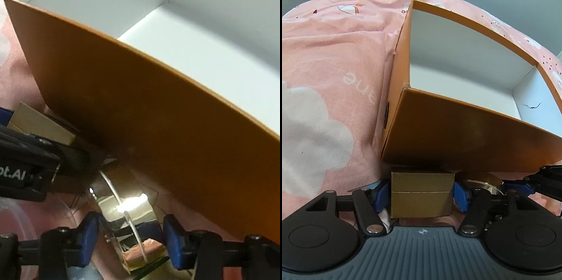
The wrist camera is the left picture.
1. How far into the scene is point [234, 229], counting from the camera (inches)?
6.1in
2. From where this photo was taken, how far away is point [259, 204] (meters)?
0.111m
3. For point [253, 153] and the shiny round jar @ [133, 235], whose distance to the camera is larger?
the shiny round jar @ [133, 235]
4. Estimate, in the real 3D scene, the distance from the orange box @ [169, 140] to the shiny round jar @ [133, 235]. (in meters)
0.051m
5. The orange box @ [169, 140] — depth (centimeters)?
11.9cm
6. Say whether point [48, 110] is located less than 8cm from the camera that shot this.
no
